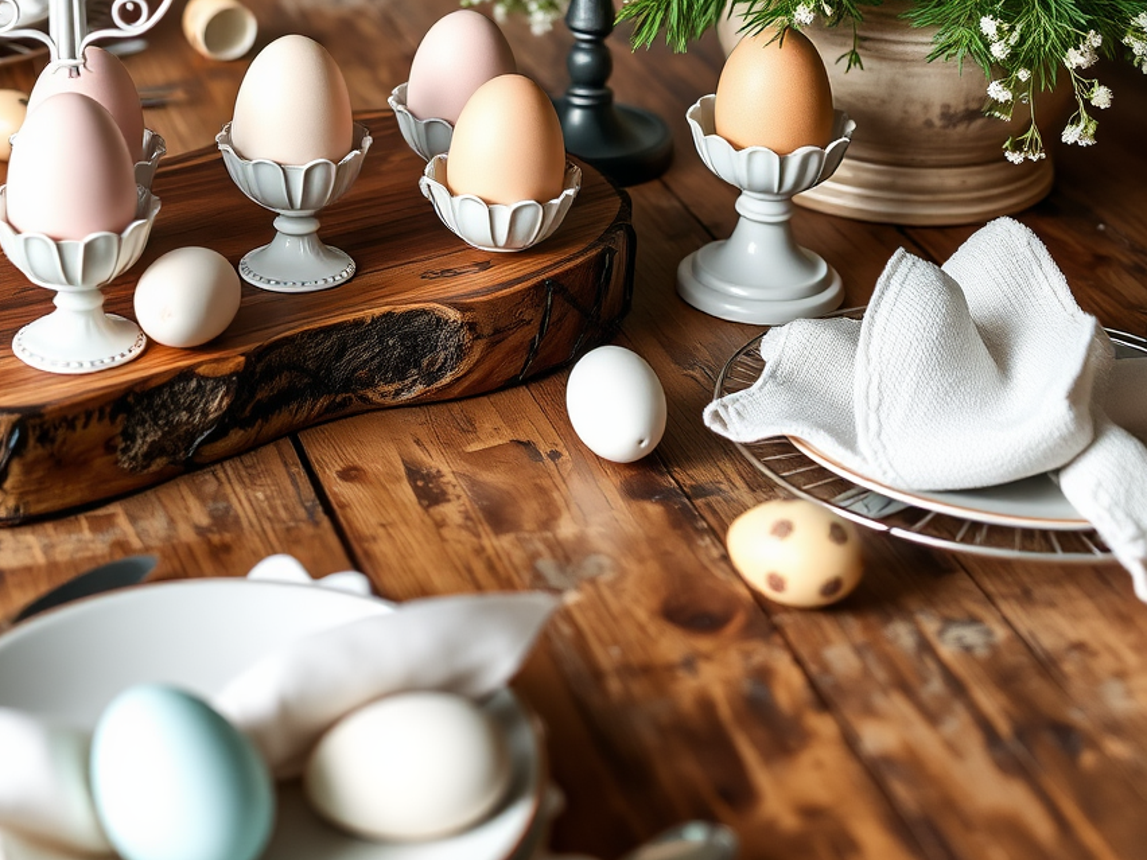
Q: Before the grasp: does the scalloped edge egg cup @ 761,230 fit within a 4 centimeters grip aperture? True or false?
A: False
Q: Looking at this photo, what's the depth of the dark metal candlestick stand @ 593,0 in centimeters? Tell me briefly.
A: 126.9 centimeters.
Q: What's the overall length of the ceramic vase @ 917,127 in centimeters? Tell me briefly.
A: Approximately 15.5 centimeters.
